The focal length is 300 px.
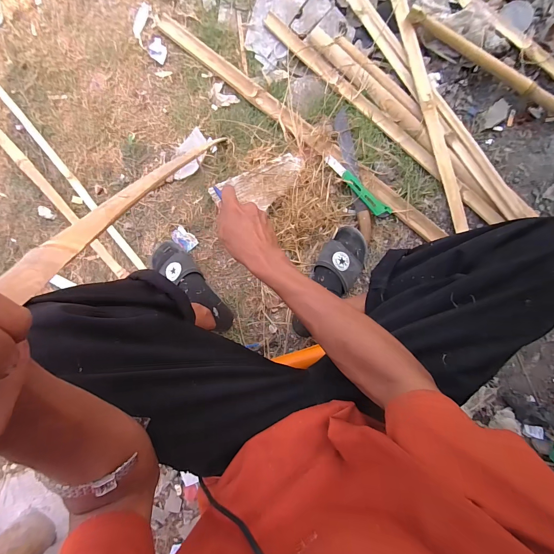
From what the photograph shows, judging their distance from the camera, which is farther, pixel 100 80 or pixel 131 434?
pixel 100 80

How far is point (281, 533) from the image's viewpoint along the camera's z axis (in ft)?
0.796

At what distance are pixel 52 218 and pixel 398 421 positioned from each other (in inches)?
36.46

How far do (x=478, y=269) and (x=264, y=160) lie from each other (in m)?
0.499

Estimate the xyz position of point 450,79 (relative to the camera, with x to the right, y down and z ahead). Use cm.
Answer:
(40.9, -45.9, 73.7)

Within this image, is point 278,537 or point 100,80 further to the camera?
point 100,80

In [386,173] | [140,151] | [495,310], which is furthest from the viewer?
[140,151]

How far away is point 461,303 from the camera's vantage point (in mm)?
384

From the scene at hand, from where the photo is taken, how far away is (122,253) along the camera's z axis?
0.787 metres

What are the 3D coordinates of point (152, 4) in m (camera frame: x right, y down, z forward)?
(-0.306, -0.666, 0.807)

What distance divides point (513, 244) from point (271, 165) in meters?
0.496

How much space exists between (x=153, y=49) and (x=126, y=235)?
0.464 metres

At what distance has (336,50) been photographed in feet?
2.457

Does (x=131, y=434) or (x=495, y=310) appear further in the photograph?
(x=495, y=310)

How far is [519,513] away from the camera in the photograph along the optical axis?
0.164 m

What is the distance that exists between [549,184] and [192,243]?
2.799 feet

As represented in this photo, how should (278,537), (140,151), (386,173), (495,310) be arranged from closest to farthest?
(278,537)
(495,310)
(386,173)
(140,151)

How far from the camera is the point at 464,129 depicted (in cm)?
70.7

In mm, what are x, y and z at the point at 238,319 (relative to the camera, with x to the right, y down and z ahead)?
(-94, 107, 739)

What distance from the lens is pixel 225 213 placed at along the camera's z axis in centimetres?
43.1

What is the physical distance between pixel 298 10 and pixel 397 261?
67.6 cm

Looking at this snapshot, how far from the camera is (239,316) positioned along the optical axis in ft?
2.441

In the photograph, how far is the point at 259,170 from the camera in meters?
0.700
